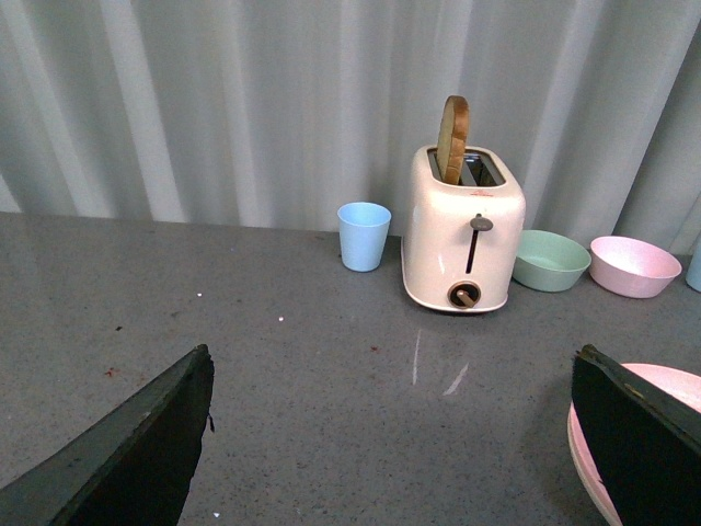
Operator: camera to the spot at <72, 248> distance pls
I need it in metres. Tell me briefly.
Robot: 0.688 m.
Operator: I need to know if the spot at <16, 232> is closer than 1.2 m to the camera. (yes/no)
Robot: Yes.
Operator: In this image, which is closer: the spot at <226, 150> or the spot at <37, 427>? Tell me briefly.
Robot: It's the spot at <37, 427>.
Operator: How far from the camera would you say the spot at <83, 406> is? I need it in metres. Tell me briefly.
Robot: The camera is 0.426 m from the spot at <83, 406>.
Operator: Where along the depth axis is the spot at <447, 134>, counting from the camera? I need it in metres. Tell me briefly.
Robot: Somewhere near 0.556 m.
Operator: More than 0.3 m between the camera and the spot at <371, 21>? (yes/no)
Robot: Yes.
